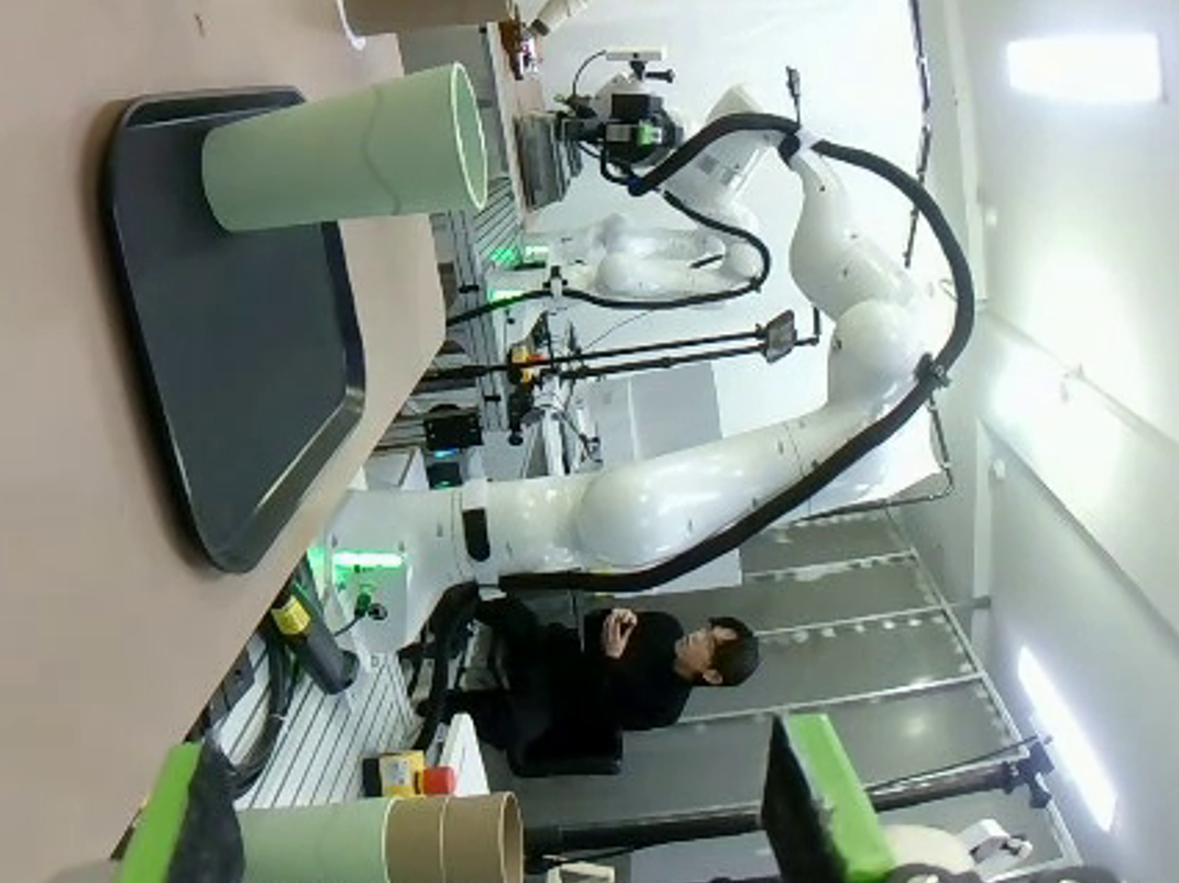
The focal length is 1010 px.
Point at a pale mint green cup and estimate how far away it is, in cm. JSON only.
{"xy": [386, 150], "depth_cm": 53.7}
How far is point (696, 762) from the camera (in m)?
3.779
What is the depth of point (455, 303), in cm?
244.2
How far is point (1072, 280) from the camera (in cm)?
313.2
